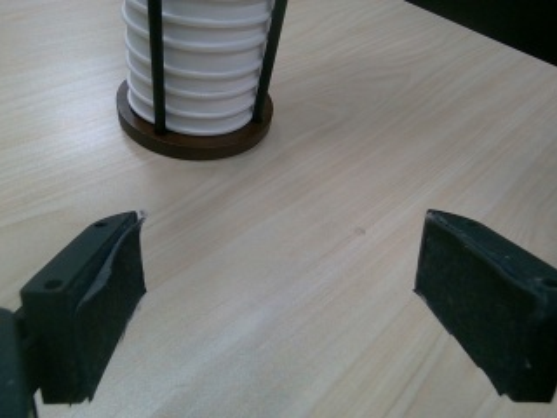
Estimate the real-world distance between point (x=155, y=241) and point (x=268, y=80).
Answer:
About 0.119 metres.
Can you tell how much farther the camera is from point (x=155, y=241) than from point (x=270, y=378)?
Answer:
About 0.033 metres.
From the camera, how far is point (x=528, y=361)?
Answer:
About 0.069 metres.
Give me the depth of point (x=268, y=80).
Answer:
About 0.232 metres.
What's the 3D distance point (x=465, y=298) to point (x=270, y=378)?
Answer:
About 0.097 metres.
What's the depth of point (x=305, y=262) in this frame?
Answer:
About 0.198 metres.
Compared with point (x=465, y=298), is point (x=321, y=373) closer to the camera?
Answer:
No.
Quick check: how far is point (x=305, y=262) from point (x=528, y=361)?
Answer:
About 0.133 metres.
